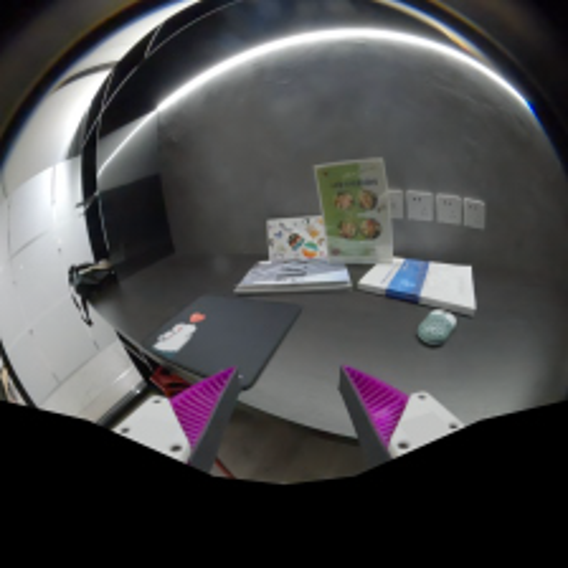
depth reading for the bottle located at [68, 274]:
No bottle in view.
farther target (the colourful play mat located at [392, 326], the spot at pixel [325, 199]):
No colourful play mat visible.
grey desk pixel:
[330, 343]
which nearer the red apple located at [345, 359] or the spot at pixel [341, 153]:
No red apple in this image.
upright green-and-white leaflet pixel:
[351, 204]
